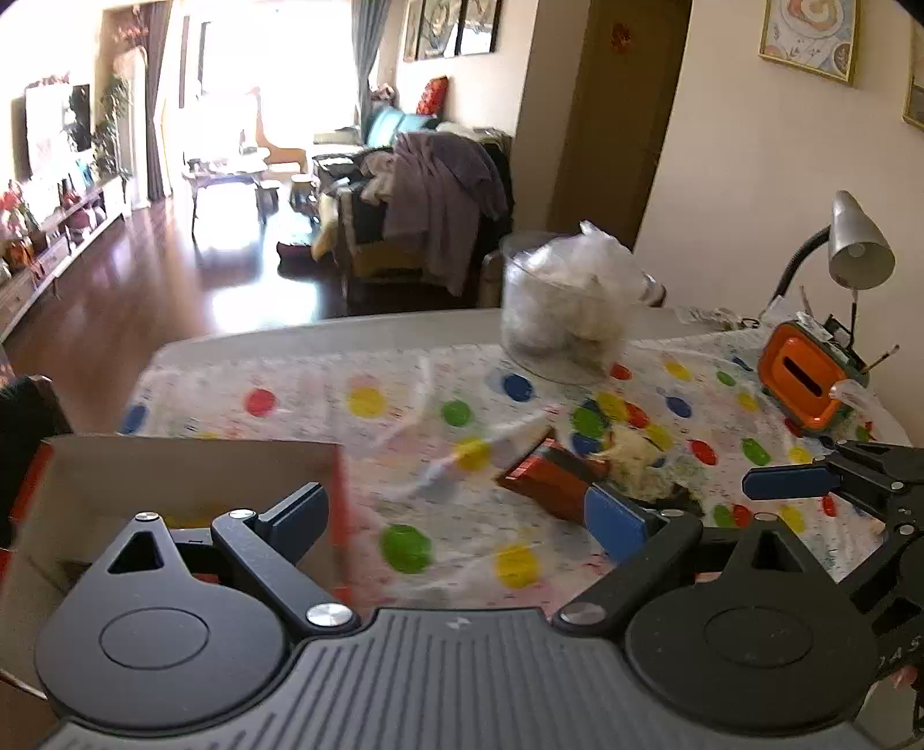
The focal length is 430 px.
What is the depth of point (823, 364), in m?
0.511
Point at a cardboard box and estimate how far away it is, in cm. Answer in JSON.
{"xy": [174, 462], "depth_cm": 29.2}
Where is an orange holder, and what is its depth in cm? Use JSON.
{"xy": [809, 381], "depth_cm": 54.2}
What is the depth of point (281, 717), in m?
0.038
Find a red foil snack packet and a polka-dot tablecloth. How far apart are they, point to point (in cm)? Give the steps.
Red foil snack packet: pixel (552, 476), depth ≈ 39.7 cm
Polka-dot tablecloth: pixel (405, 404), depth ≈ 51.2 cm
Difference in the image plane ≈ 16.4 cm
Depth difference = 51.2 − 39.7 = 11.5 cm
Total distance = √(difference in the image plane² + depth difference²) = √(16.4² + 11.5²) = 20.0 cm
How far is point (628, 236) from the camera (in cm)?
257.7
